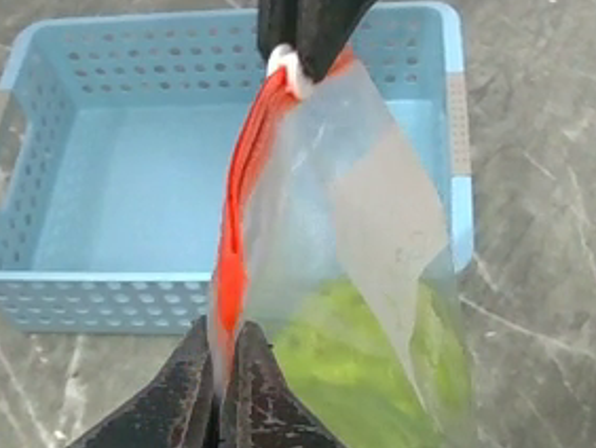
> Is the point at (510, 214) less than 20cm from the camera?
No.
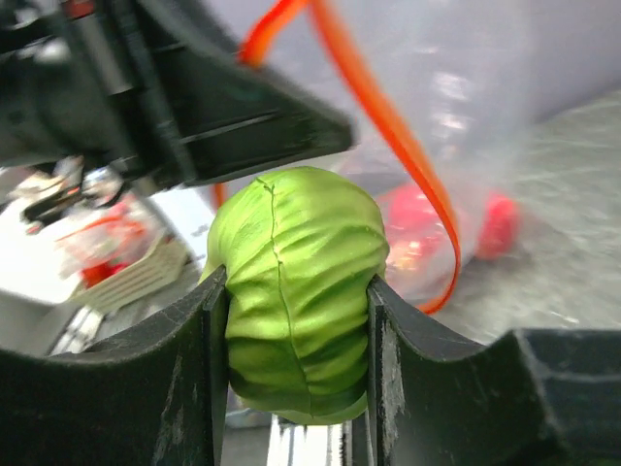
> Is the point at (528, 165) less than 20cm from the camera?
No.
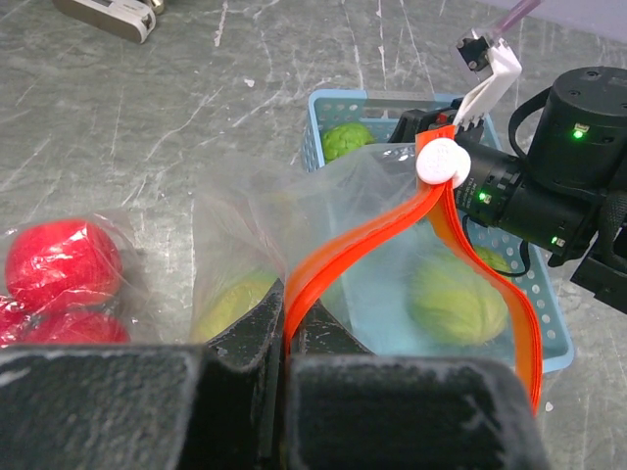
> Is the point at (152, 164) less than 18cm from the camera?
No.
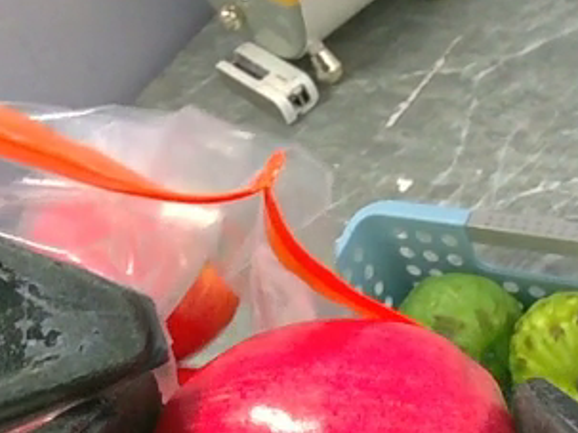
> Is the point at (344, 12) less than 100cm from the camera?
Yes.
